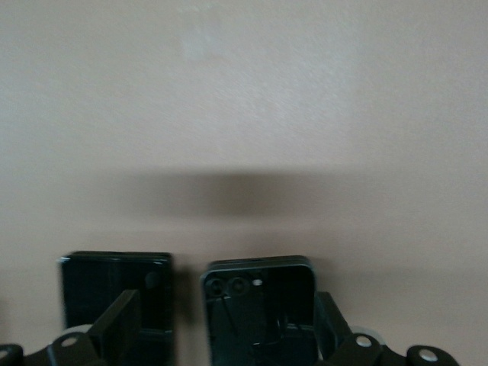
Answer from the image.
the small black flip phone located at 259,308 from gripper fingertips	29 mm
